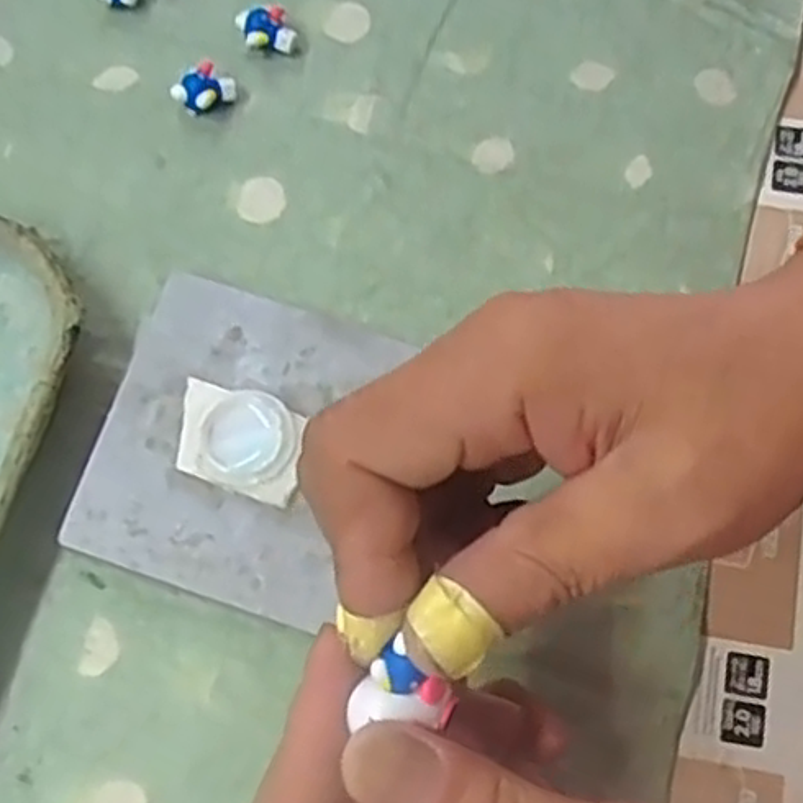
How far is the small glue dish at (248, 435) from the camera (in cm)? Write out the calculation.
Opposite edges: (179, 433), (300, 454)
Physical size ≈ 3.8 cm
Size in the image = √((300 − 179)² + (454 − 433)²) = 123 px
Focal length ≈ 1010 px
Distance from the camera = focal length × physical size / size in the image = 1010 × 3.8 / 123 = 31.2 cm
